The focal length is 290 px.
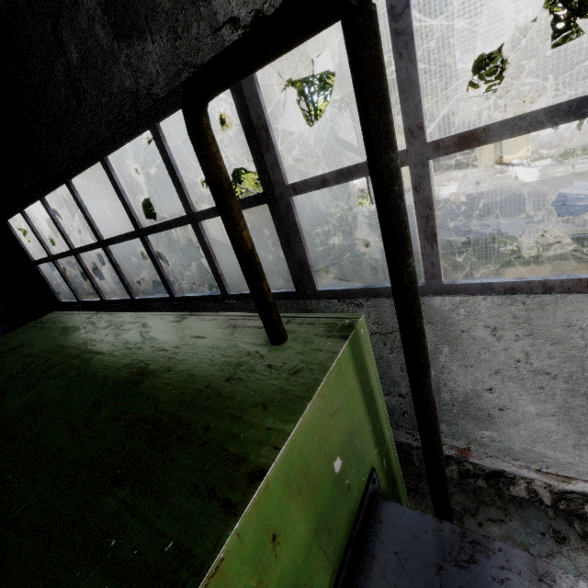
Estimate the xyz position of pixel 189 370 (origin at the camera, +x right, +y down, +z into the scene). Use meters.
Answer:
(-0.73, 0.53, 2.04)

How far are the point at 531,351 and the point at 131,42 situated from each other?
4.80m

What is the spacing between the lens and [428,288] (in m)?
2.74

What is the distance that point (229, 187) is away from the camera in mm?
1624

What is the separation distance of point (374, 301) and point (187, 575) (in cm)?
255

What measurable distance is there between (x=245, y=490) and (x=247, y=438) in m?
0.24

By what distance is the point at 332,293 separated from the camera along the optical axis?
3316 millimetres

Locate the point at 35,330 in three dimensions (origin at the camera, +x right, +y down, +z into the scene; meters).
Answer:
(-3.98, 0.56, 4.53)

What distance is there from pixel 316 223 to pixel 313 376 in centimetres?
2103

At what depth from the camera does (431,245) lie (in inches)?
100

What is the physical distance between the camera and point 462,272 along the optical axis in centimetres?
862

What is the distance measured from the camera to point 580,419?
2.59 metres

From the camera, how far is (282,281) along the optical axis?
12555 millimetres

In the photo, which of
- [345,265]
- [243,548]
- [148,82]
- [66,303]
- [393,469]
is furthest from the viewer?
[345,265]

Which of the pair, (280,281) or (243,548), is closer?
(243,548)

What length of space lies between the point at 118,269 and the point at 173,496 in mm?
5301

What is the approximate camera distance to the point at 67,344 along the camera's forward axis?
339cm

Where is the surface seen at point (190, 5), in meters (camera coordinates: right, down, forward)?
(-0.89, -2.48, 2.54)

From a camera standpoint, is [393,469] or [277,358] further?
[393,469]

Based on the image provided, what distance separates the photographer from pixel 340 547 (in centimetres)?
163

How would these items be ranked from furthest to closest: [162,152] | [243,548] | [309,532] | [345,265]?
[345,265]
[162,152]
[309,532]
[243,548]

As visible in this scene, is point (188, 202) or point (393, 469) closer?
point (393, 469)

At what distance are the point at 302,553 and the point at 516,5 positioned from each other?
7.04 meters
